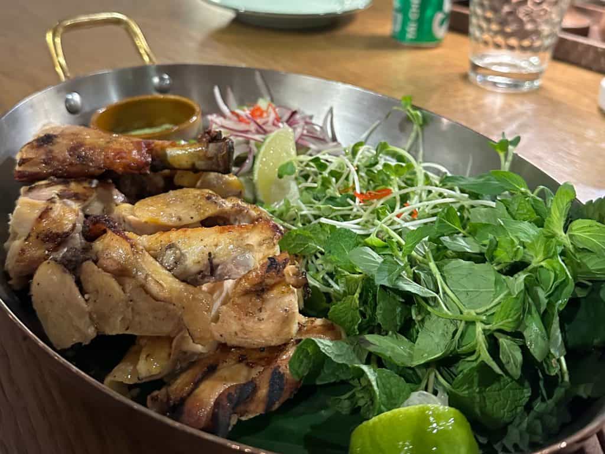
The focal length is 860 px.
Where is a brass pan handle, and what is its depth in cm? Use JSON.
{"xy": [90, 23], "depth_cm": 53.1}
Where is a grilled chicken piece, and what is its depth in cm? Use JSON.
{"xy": [116, 154], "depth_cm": 42.3}
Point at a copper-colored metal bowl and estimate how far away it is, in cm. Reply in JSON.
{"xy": [150, 117], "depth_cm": 51.2}
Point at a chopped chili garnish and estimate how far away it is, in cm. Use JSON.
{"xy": [373, 194], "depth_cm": 44.7}
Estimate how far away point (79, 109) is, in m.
0.513
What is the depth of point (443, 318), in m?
0.360
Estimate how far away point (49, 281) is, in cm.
37.2
